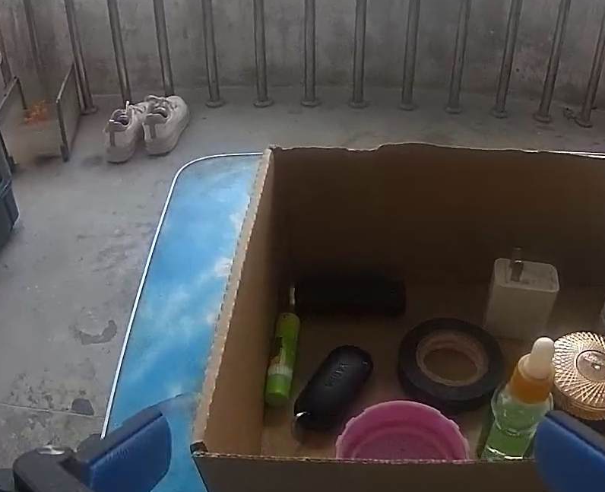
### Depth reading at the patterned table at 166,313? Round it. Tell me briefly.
Roughly 38 centimeters from the viewpoint.

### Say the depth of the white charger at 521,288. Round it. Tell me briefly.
Roughly 32 centimeters from the viewpoint.

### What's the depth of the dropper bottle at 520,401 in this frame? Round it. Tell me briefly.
Around 24 centimeters.

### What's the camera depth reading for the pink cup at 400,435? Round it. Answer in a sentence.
That's 28 centimeters.

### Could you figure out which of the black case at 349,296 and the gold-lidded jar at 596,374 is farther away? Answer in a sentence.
I think the black case.

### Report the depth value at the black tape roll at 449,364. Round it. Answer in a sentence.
Its depth is about 33 centimeters.

